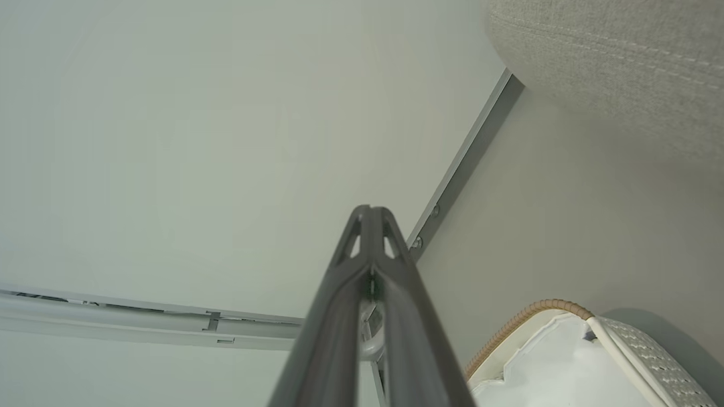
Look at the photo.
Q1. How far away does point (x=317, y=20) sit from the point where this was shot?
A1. ~51.8 centimeters

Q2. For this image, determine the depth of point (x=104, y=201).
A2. ~61.5 centimeters

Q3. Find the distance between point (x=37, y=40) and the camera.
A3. ~45.0 centimeters

